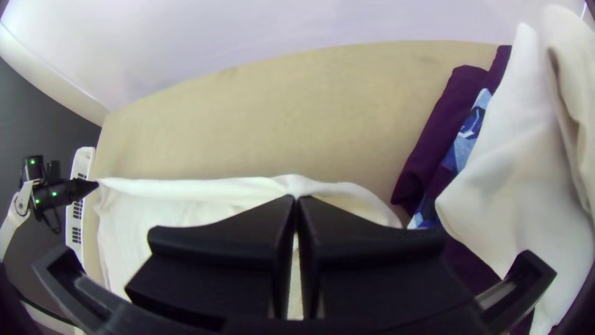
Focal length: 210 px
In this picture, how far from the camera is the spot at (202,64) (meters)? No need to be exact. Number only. 0.49
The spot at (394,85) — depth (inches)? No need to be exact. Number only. 9
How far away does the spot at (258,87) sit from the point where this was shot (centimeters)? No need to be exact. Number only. 30
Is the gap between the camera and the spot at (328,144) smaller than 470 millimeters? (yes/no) yes
